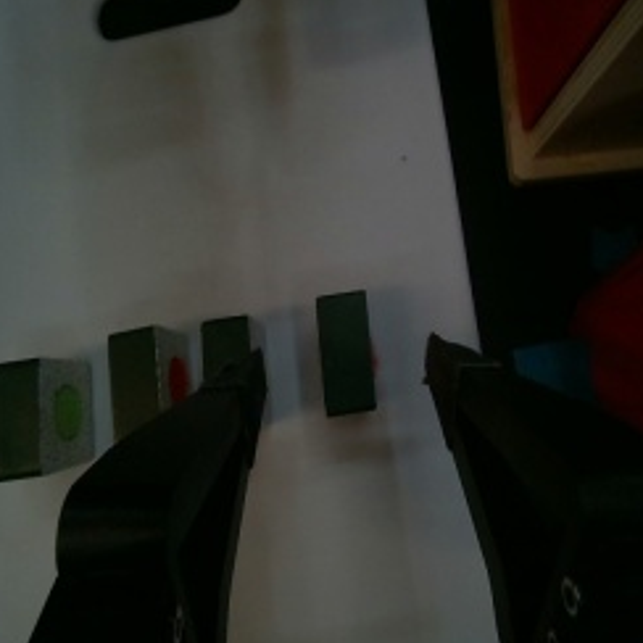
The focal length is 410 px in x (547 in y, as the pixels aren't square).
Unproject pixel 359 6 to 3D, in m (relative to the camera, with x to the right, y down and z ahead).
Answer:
(0.020, -0.120, 0.208)

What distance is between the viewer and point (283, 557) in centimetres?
19.5

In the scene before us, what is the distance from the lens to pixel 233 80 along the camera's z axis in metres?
0.21

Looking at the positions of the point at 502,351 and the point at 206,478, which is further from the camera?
the point at 502,351

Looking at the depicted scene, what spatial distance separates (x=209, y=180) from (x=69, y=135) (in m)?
0.08

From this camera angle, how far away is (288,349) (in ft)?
0.66

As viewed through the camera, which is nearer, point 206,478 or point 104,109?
point 206,478

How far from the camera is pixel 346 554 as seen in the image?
0.19 meters

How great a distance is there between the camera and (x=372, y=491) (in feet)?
0.64

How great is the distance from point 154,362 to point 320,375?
74mm

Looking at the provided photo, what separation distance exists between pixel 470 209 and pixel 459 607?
0.14 m

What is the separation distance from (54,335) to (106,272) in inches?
1.39

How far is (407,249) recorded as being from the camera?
0.20 meters

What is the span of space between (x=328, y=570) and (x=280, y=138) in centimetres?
15.9

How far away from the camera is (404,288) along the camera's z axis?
0.20 meters

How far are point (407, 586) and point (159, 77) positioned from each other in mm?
224

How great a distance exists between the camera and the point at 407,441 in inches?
7.67

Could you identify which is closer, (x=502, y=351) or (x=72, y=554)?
(x=72, y=554)

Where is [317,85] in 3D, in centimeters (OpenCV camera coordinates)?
(-0.2, -8.9, 20.6)

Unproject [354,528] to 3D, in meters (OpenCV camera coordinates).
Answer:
(0.016, 0.073, 0.194)

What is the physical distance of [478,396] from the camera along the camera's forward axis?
0.10 m
